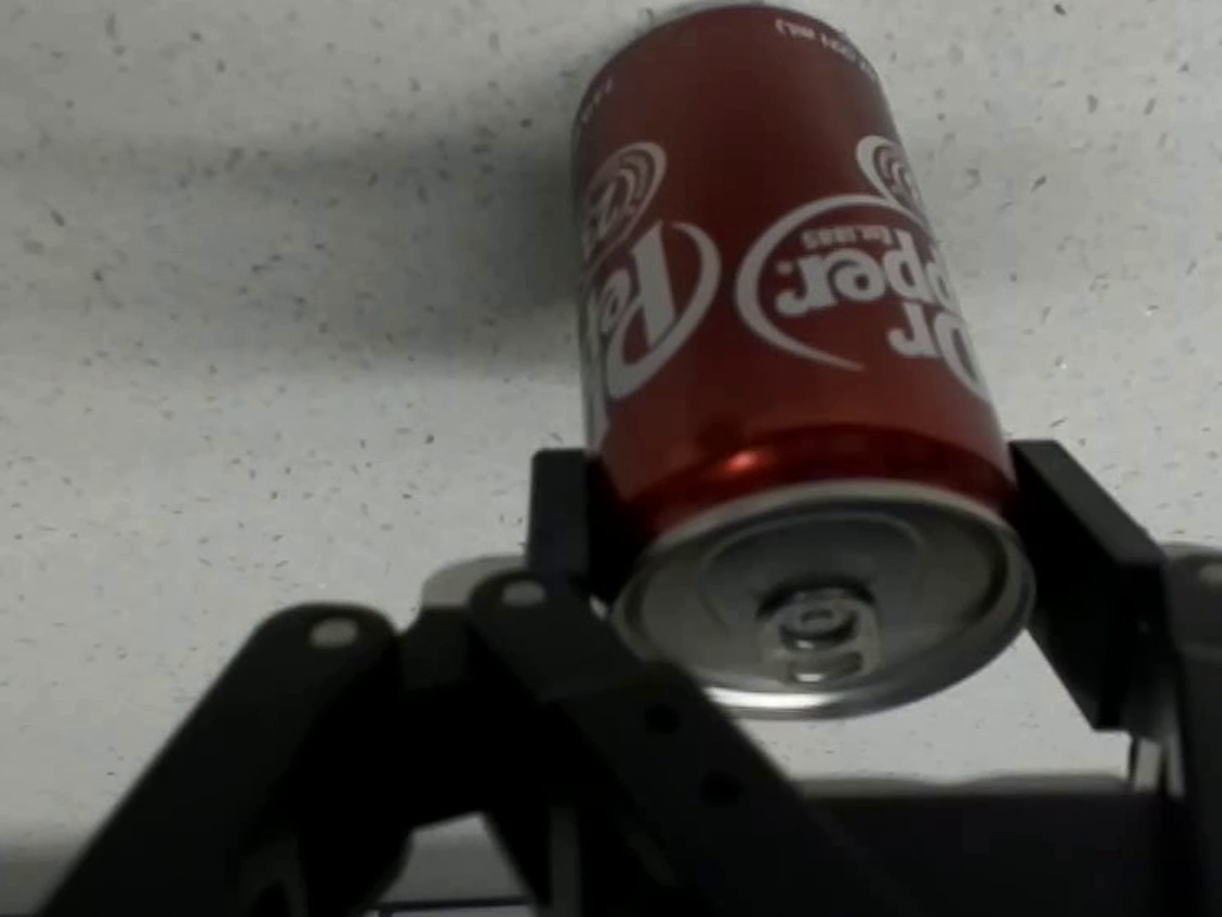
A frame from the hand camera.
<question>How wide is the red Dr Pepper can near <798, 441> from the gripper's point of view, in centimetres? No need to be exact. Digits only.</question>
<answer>5</answer>
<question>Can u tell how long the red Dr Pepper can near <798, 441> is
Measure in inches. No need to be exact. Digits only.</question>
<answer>5</answer>
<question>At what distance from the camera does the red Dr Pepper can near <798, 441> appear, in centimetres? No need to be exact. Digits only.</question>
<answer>14</answer>
